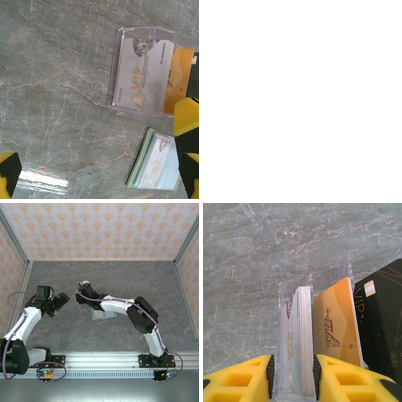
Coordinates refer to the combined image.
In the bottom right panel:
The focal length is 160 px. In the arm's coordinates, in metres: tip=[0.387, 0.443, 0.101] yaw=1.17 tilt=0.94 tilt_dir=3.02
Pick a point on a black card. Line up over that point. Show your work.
Black card: pixel (391, 319)
Spot straight below the gripper: (307, 364)
Error right in the image ~ 0.059 m
Error up in the image ~ 0.025 m
Image right, in the arm's axes = (cos(yaw), sin(yaw)) = (cos(1.17), sin(1.17)) = (0.390, 0.921)
Image up, in the arm's axes = (-sin(yaw), cos(yaw)) = (-0.921, 0.390)
Move = error right * image right + error up * image up = 0.059 * (0.390, 0.921) + 0.025 * (-0.921, 0.390) = (0.000, 0.064) m
Target = tip + move = (0.387, 0.443) + (0.000, 0.064) = (0.387, 0.507) m
Length of the move = sqrt(0.000**2 + 0.064**2) = 0.064 m
Lined up to begin with (within 0.02 m)? 0.064 >= 0.02, so no
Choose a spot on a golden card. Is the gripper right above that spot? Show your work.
Golden card: pixel (335, 323)
Spot straight below the gripper: (307, 364)
Error right in the image ~ 0.023 m
Error up in the image ~ 0.029 m
Image right, in the arm's axes = (cos(yaw), sin(yaw)) = (cos(1.17), sin(1.17)) = (0.390, 0.921)
Image up, in the arm's axes = (-sin(yaw), cos(yaw)) = (-0.921, 0.390)
Move = error right * image right + error up * image up = 0.023 * (0.390, 0.921) + 0.029 * (-0.921, 0.390) = (-0.018, 0.032) m
Target = tip + move = (0.387, 0.443) + (-0.018, 0.032) = (0.369, 0.475) m
Length of the move = sqrt((-0.018)**2 + 0.032**2) = 0.037 m
Lined up (within 0.02 m)? 0.037 >= 0.02, so no
